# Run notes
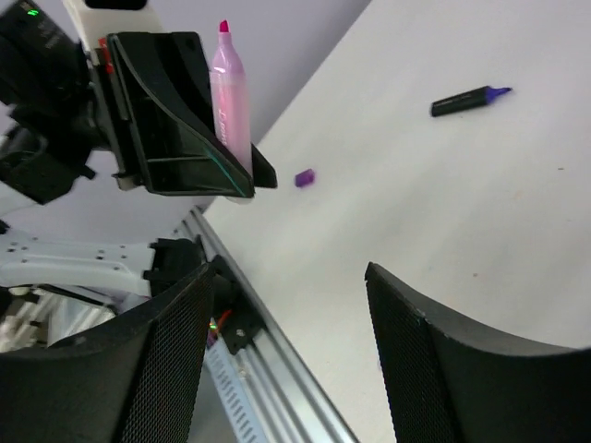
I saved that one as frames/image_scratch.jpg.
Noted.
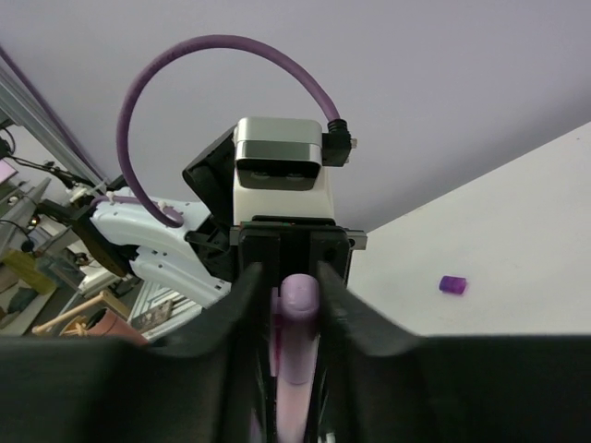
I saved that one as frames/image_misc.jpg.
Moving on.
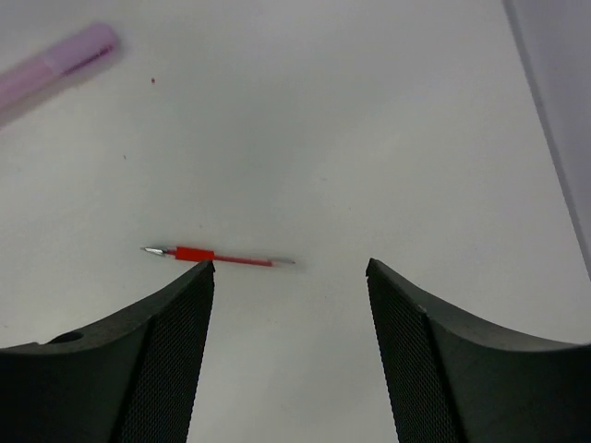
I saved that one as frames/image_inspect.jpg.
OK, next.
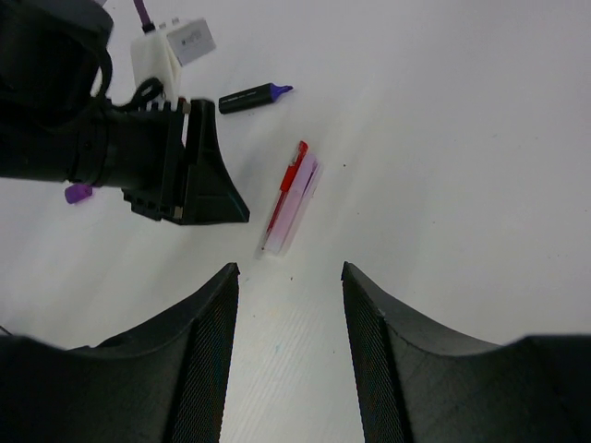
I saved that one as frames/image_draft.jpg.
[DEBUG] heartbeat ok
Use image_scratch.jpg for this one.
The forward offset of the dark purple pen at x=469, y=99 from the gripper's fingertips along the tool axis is 33 cm.
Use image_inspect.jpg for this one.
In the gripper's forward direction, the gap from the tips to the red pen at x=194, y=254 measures 9 cm.
